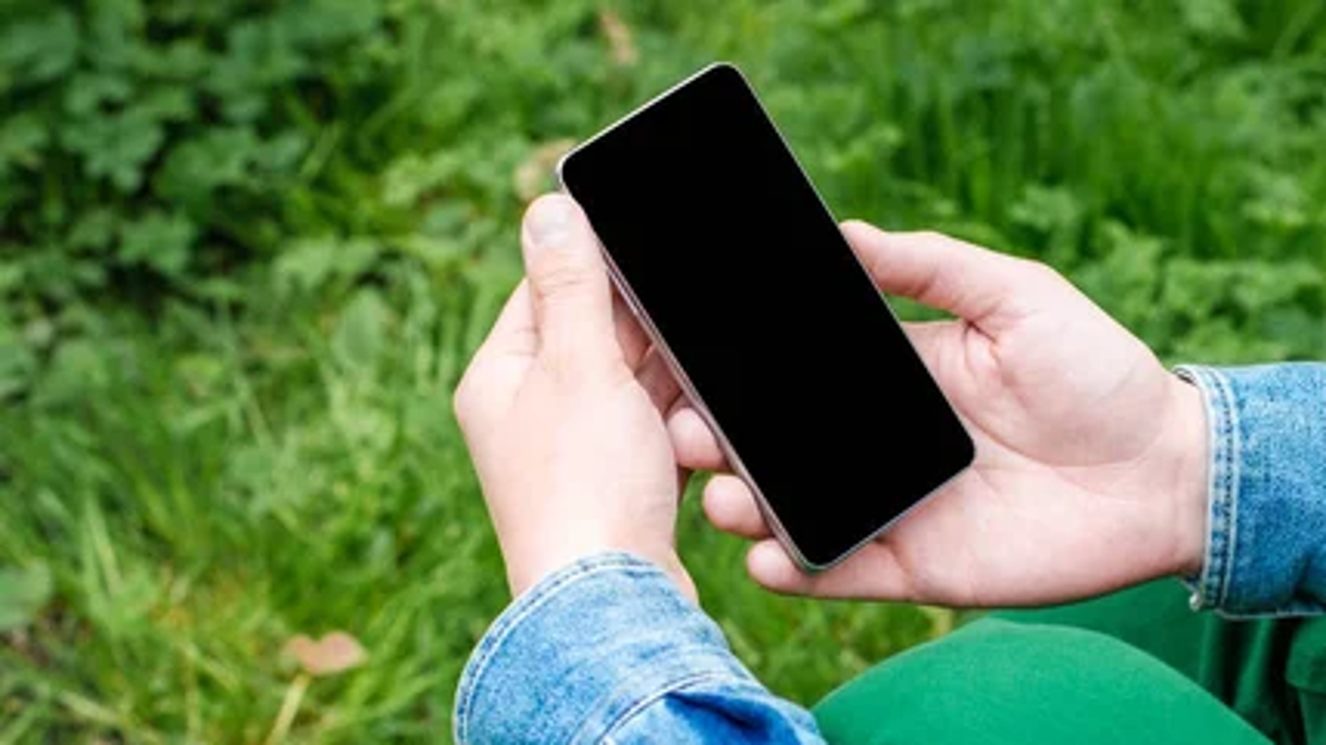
Say the depth of the denim cuff at (573,690). I need it in m. Reply in plain English.
=> Roughly 0.816 m.
Please compare the smartphone at (768,313) and the spot at (780,625) and say which is nearer to the camera. Reply in plain English.
=> That would be the smartphone at (768,313).
How far is the spot at (703,709) from me, looking through this camera? I need it in m. Reply in plain English.
=> 0.806 m or so.
For this image, is the camera closer to the spot at (54,493) or not, when compared with the spot at (700,205)?
=> No
What's the 3D distance the denim cuff at (573,690) to the smartphone at (768,313)? I need it in m. Reply in plain English.
=> roughly 0.223 m
Measure the spot at (700,205) to the spot at (780,625), straight line. I need it in m. Reply in plain English.
=> Roughly 0.371 m.
Checking: how far is the spot at (54,493) from the spot at (703,709)? I need it in m. Reply in plain English.
=> About 0.679 m.
